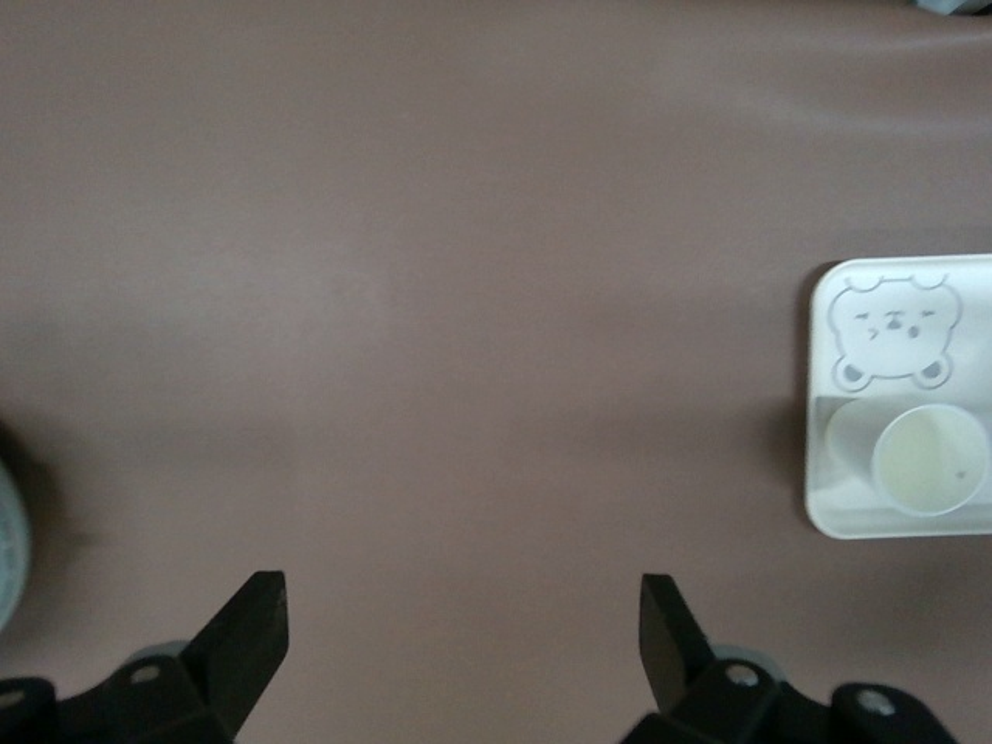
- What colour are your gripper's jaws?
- Black.
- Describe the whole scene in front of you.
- I'm looking down at a smooth, brownish surface that is mostly empty, with my open gripper jaws at the bottom of the view. On the right, partly cut off, is a white tray with a bear drawing on it and a white cup standing on it. A pale, rounded object pokes in at the left edge, and a small bit of something greyish shows at the top right corner.
- how far do I still have to push forward to be even with the tray at 820,467
- 30.9 centimeters
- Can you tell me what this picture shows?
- It shows a mostly bare brownish surface seen from above, with a white tray holding a white cup on the right and my two black gripper jaws at the bottom.
- quick check: the tray at 820,467 left or right of the tool tip
- right
